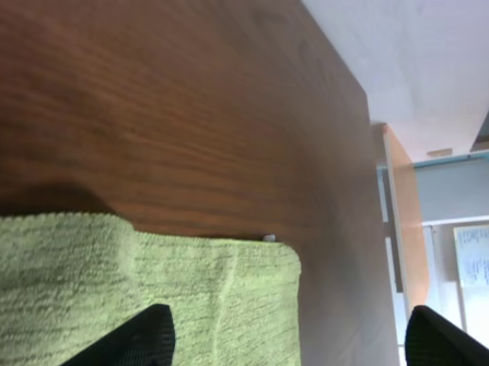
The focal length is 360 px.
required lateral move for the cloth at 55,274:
left
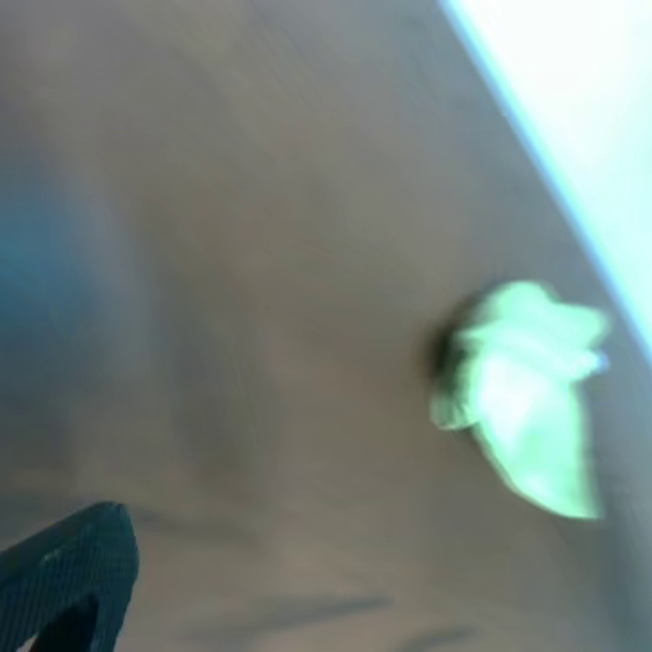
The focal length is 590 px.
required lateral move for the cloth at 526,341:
right
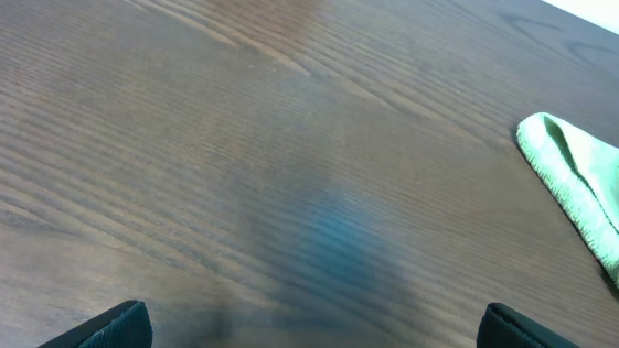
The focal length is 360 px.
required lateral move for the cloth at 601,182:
right
